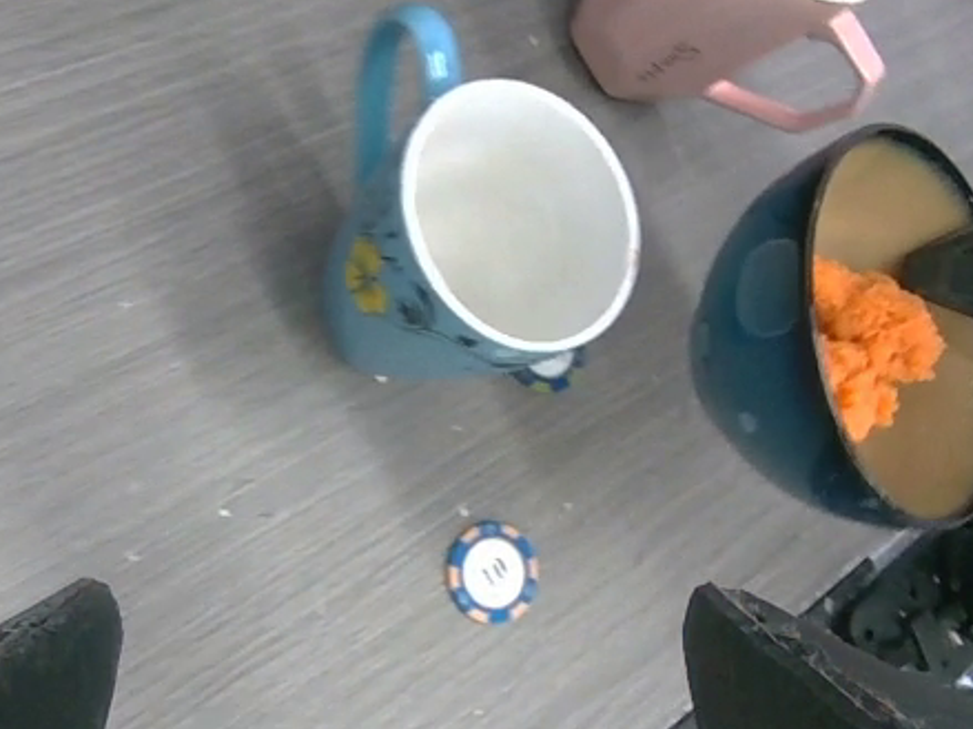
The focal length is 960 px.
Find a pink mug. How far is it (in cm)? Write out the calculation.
Pixel: (685, 14)
Edge pixels: (575, 43), (872, 43)
Apparent span = 872 - 575 = 297 px
Actual span ~ 11.9 cm
Distance from the camera = focal length * actual span / apparent span = 960 * 11.9 / 297 = 38.5 cm
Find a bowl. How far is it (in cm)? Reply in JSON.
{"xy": [874, 198], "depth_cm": 31.3}
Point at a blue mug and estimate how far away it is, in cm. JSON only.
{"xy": [484, 253], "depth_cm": 32.4}
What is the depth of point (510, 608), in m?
0.38
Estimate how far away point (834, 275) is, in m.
0.32
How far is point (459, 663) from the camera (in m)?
0.37
